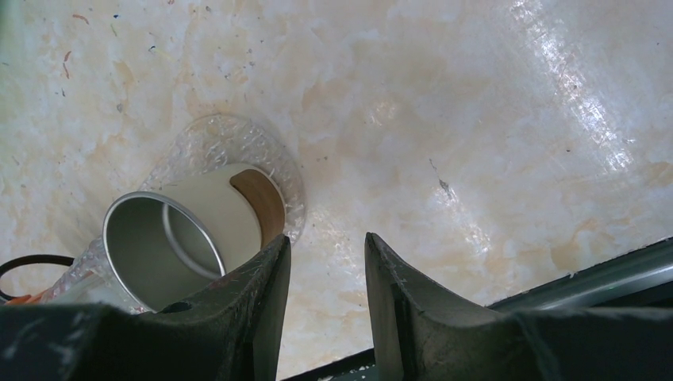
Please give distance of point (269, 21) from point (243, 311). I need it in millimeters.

186 millimeters

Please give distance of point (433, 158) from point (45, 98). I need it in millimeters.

316 millimeters

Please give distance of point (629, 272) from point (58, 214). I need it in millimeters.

457 millimeters

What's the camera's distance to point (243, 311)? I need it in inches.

2.8 inches

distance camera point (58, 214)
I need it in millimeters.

331 millimeters

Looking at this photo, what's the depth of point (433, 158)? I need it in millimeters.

202 millimeters

